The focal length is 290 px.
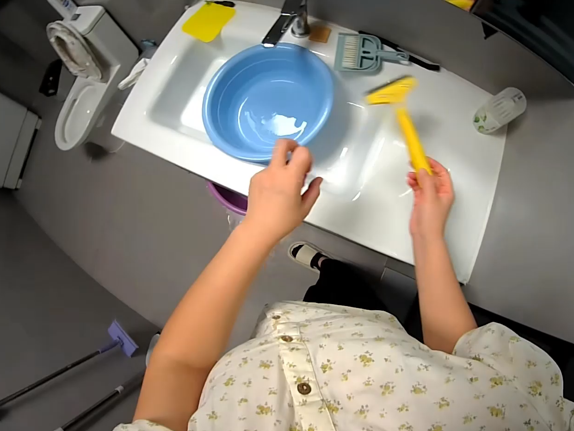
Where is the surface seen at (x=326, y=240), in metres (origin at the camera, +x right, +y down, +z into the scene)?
(0.185, 0.115, 1.315)

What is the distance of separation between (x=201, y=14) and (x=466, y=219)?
3.007 ft

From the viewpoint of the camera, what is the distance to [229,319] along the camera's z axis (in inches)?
13.55

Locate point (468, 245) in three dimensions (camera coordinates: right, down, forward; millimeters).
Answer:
(414, 75, 556)

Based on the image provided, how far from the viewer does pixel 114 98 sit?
4.376 ft

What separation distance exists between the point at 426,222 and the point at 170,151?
1.921ft

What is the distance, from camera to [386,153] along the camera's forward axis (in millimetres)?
638

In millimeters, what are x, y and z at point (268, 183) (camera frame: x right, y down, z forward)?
(-24, -40, 355)

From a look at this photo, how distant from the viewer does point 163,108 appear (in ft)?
2.43

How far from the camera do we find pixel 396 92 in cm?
43.1

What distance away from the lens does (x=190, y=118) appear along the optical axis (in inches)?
31.64

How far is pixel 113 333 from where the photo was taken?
109.2 cm

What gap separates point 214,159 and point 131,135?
0.850ft

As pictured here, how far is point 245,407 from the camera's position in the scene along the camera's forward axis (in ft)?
0.66

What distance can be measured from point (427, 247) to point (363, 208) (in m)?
0.25

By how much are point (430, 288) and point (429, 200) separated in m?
0.14

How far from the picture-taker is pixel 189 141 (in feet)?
2.18
